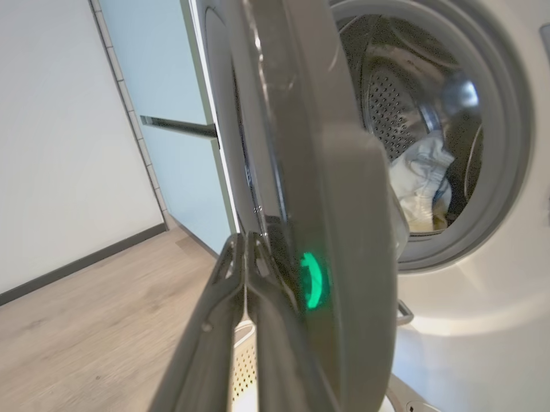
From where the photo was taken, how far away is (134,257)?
1.128 m

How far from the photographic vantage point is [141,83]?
0.844m

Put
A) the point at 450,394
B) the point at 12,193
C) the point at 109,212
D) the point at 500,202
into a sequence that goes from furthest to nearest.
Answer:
the point at 109,212
the point at 12,193
the point at 450,394
the point at 500,202

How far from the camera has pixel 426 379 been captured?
40.3 cm

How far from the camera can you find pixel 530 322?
0.271 metres

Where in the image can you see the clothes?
(416,183)

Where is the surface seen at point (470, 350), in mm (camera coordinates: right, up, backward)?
(221, -165, -333)

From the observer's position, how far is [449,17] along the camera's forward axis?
0.232 m

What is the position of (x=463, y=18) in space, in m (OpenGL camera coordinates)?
(0.148, 0.147, -0.226)

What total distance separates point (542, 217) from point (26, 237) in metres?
1.392

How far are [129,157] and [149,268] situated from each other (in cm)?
47.4

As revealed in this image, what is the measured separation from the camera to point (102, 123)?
1.028 m

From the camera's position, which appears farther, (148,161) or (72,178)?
(148,161)

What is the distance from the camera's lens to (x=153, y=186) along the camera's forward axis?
1223 mm

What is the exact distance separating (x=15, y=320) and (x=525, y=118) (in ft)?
4.314

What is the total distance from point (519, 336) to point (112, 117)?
1.258 meters

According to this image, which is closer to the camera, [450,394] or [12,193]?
[450,394]

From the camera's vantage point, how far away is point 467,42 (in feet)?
0.757
